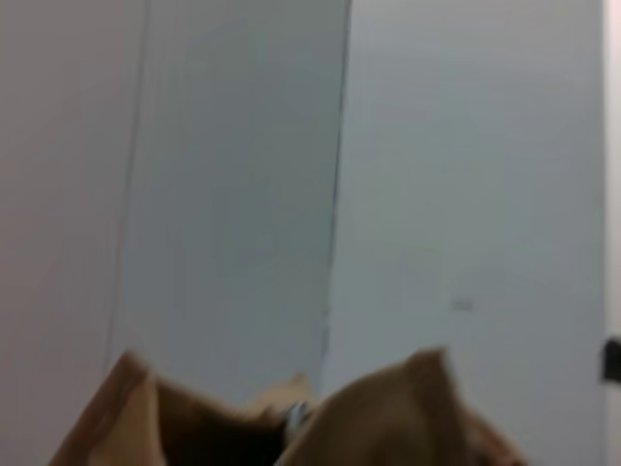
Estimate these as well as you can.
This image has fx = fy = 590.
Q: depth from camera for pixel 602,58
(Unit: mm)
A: 947 mm from the camera.
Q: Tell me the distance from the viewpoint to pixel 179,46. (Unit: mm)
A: 594 mm, roughly.
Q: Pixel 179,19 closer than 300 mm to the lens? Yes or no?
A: No
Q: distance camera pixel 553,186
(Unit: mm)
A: I'd say 914 mm.
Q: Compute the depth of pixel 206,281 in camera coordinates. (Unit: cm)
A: 62.7 cm, roughly.
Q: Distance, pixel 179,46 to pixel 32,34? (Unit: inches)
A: My estimate is 6.5 in.
